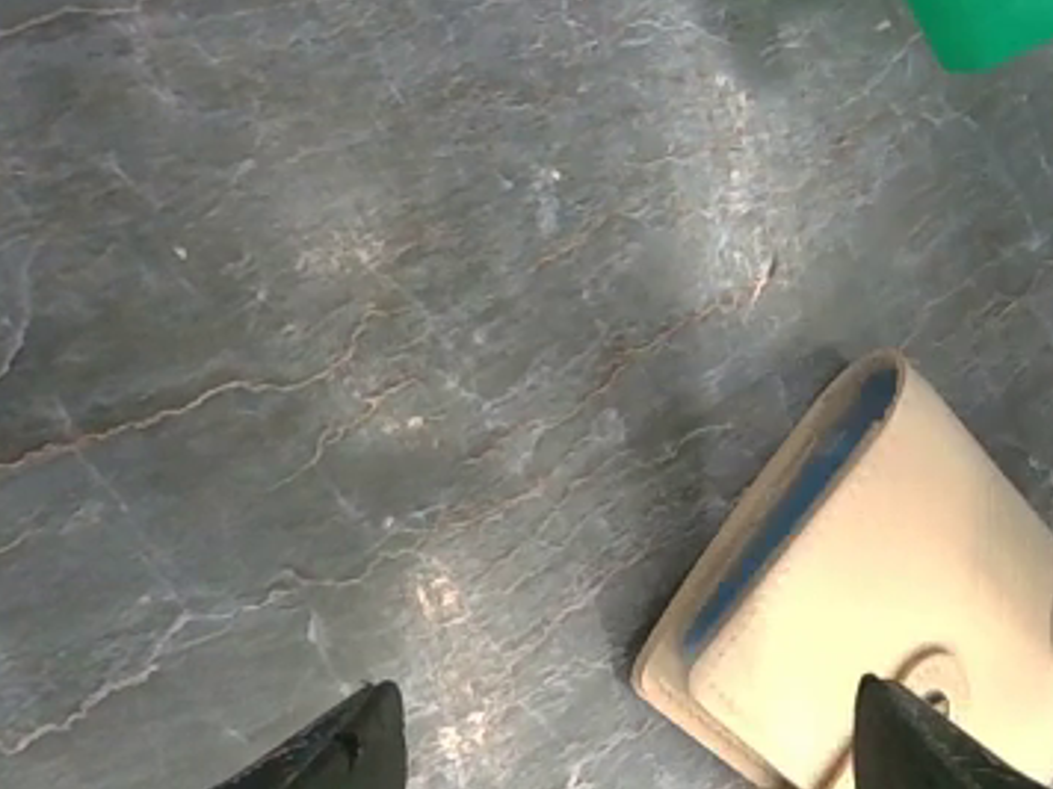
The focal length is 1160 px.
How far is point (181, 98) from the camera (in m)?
0.154
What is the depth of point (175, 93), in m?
0.154
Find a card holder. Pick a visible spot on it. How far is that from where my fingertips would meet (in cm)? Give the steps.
Where the fingertips would meet: at (626, 715), depth ≈ 14.9 cm
Card holder: at (915, 574), depth ≈ 21.5 cm
Forward = object depth - fingertip depth = 21.5 - 14.9 = 6.6 cm
Right of the fingertips ≈ 5.3 cm
Down from the fingertips ≈ -1.7 cm
Straight-line distance = √(forward² + right² + down²) = √(6.6² + 5.3² + (-1.7)²) = 8.6 cm
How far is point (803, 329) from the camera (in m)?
0.214
